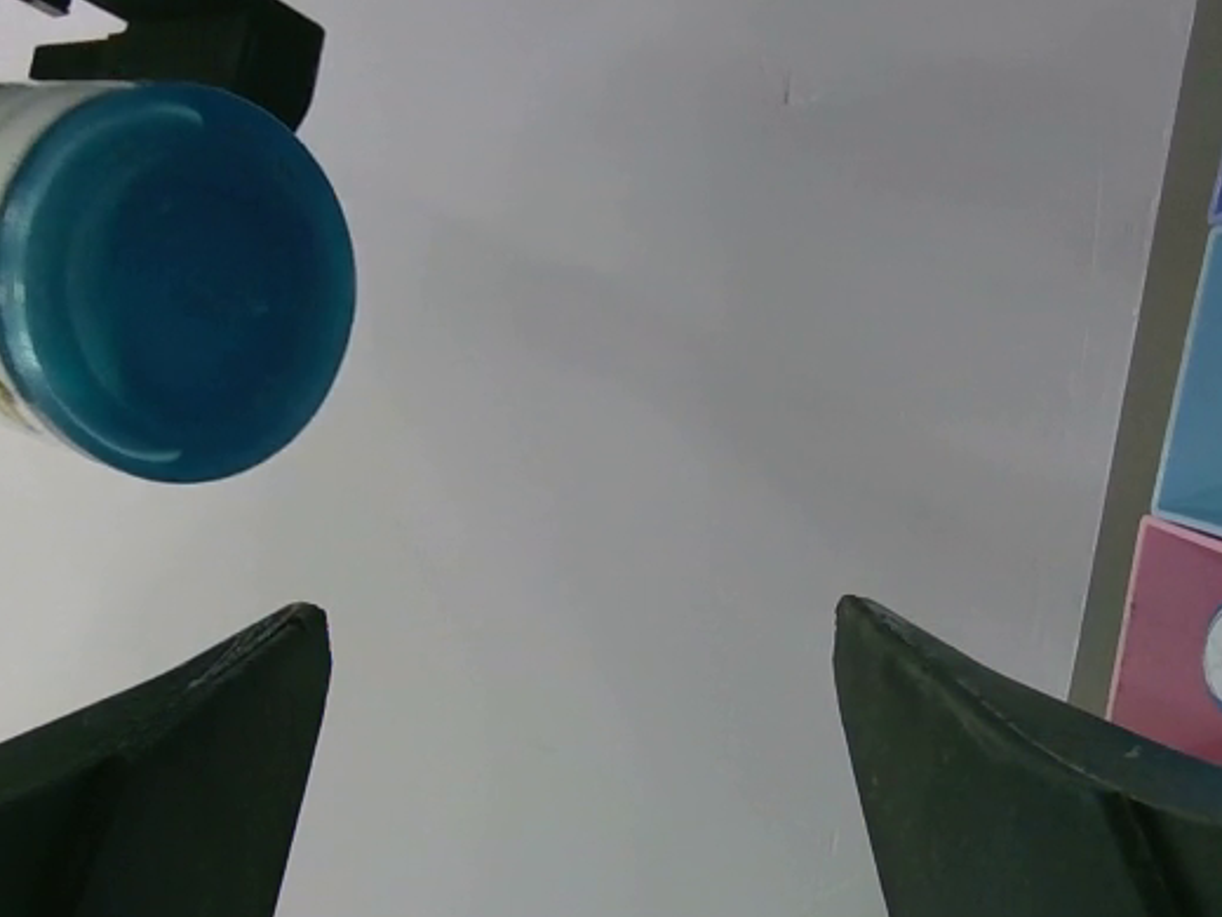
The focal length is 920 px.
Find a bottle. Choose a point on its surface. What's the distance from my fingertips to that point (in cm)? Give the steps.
Where the fingertips would meet: at (577, 621), depth ≈ 14.9 cm
Bottle: at (102, 264), depth ≈ 13.8 cm
Forward = object depth - fingertip depth = 13.8 - 14.9 = -1.1 cm
Right of the fingertips ≈ -7.2 cm
Down from the fingertips ≈ -5.5 cm
Distance = sqrt(forward^2 + right^2 + down^2) = sqrt((-1.1)^2 + (-7.2)^2 + (-5.5)^2) = 9.1 cm
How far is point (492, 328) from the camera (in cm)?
47.0
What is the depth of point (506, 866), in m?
0.504
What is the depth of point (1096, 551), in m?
0.430
